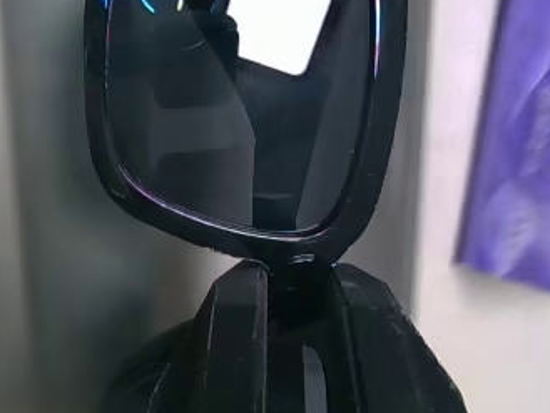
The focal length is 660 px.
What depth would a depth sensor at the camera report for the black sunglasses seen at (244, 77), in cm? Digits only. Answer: 11.1
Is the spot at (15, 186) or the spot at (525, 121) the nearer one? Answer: spot at (15, 186)
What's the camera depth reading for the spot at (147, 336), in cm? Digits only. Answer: 18.1
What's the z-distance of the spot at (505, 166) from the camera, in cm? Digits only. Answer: 25.3
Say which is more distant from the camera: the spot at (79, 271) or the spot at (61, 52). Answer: spot at (79, 271)
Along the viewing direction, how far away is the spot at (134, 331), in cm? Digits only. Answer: 17.8
